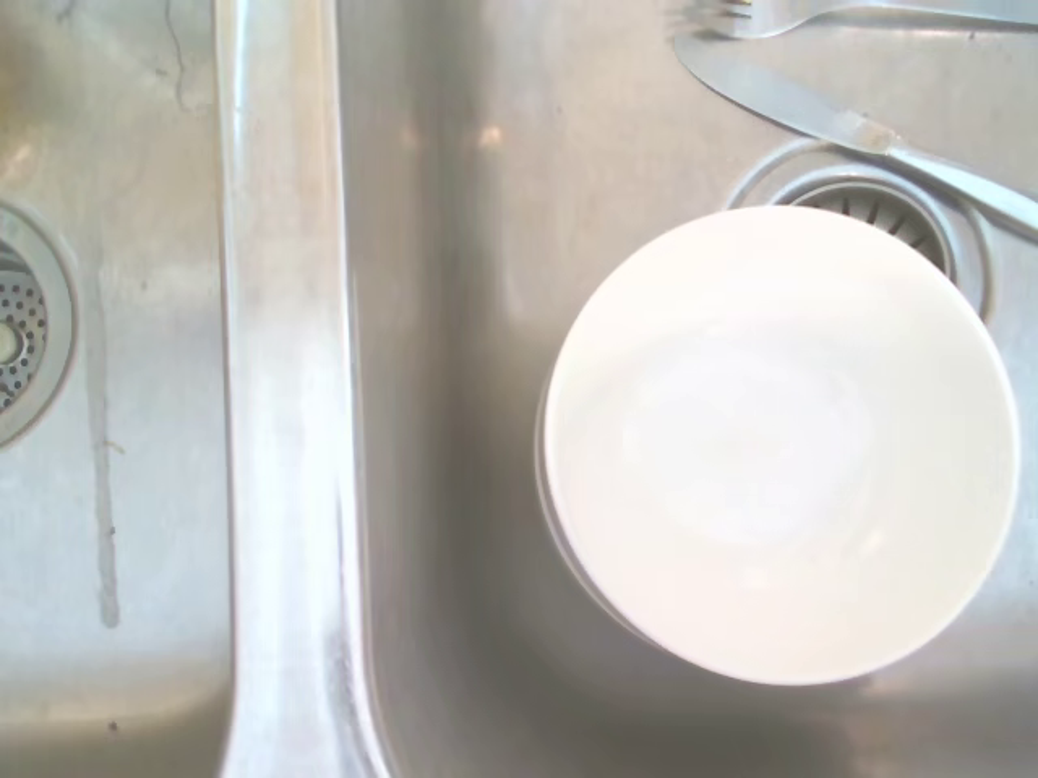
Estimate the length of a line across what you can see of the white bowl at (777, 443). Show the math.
Actual span ≈ 16.1 cm
Edges: (560, 350), (1003, 539)
Span in the image = √((1003 - 560)² + (539 - 350)²) = 482 px
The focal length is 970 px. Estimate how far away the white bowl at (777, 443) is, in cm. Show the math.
Depth = focal length × actual span / span in the image = 970 × 16.1 / 482 = 32.4 cm
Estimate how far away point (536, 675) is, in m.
0.434
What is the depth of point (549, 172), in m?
0.452
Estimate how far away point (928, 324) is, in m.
0.336
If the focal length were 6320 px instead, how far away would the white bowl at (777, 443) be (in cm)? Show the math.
Depth = focal length × actual span / span in the image = 6320 × 16.1 / 482 = 211.1 cm
